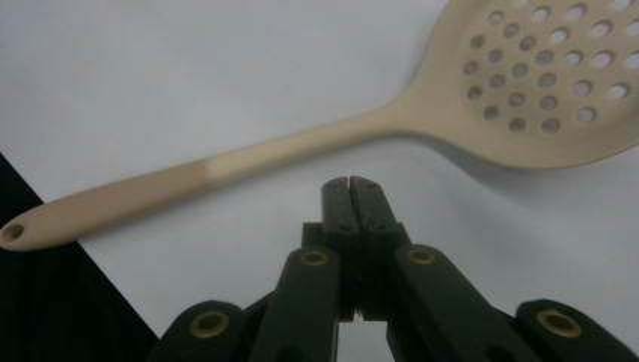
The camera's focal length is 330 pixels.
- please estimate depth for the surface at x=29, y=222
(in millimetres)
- 175 mm from the camera.
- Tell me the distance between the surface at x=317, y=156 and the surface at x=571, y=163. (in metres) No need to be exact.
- Straight line: 0.11 m.
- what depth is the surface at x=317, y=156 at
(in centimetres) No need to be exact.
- Approximately 17 cm.
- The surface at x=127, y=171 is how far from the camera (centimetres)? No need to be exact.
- That's 18 cm.
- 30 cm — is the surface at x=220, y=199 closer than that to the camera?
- Yes
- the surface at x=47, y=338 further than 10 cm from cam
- Yes
